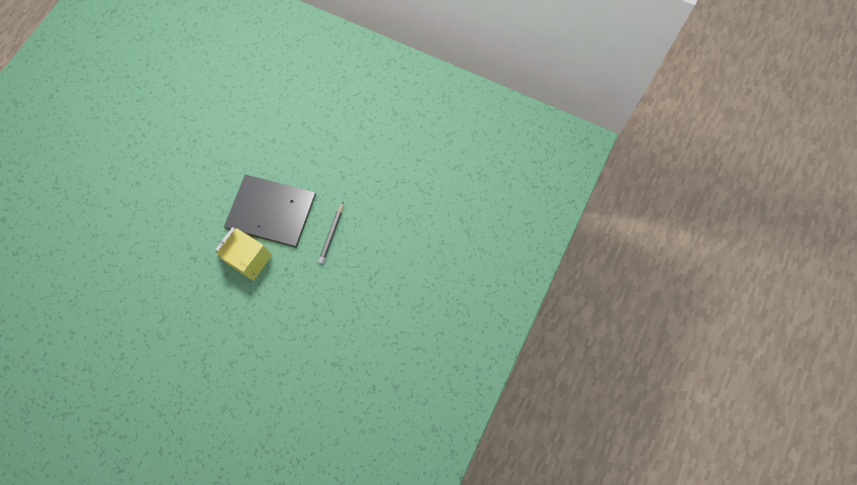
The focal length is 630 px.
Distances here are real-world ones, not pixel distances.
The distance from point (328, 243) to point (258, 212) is 14.6 cm.
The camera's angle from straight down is 18 degrees.
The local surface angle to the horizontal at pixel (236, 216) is 0 degrees.
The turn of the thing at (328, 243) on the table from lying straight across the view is 73 degrees.
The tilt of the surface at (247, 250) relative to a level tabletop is 0 degrees.
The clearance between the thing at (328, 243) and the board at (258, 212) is 4.7 cm.
